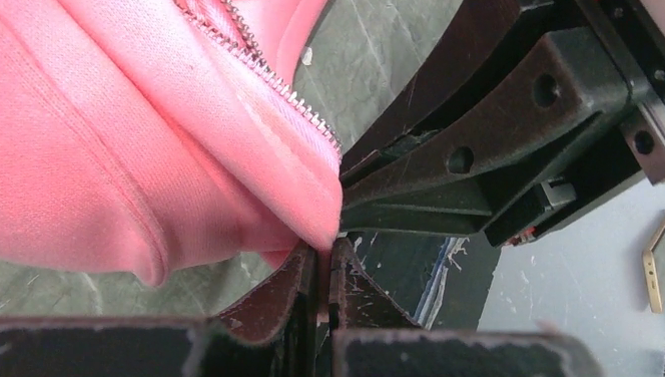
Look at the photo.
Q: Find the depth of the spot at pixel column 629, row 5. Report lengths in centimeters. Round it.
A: About 10 cm.
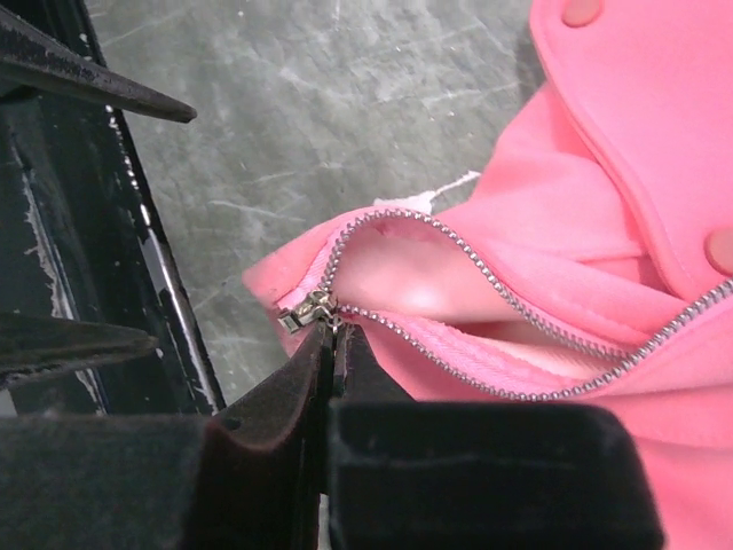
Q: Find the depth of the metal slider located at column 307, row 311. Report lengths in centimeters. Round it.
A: About 14 cm.
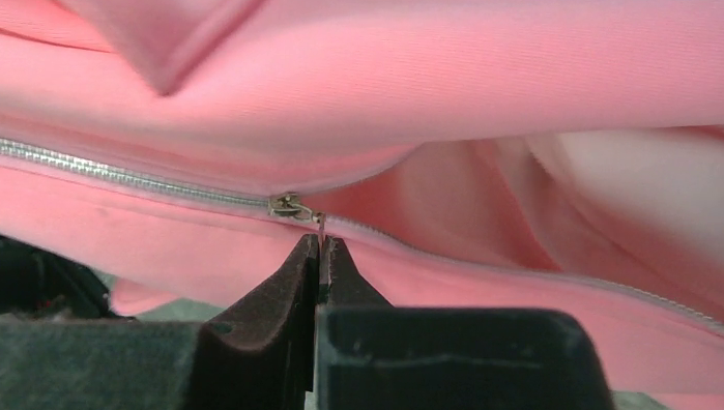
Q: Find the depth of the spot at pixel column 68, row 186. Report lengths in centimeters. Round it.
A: About 15 cm.
